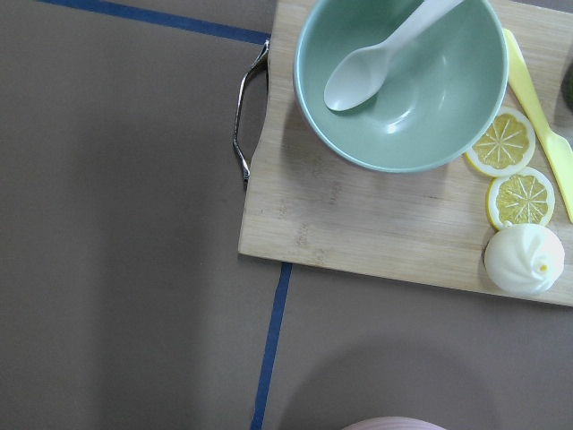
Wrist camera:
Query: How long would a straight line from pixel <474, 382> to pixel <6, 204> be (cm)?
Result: About 43.1 centimeters
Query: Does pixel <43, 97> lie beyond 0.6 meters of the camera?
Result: No
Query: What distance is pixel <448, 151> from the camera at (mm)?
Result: About 273 millimeters
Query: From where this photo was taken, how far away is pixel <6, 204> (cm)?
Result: About 34.4 centimeters
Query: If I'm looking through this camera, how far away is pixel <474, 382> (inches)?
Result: About 14.5 inches
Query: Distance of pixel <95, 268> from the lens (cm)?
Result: About 35.0 centimeters
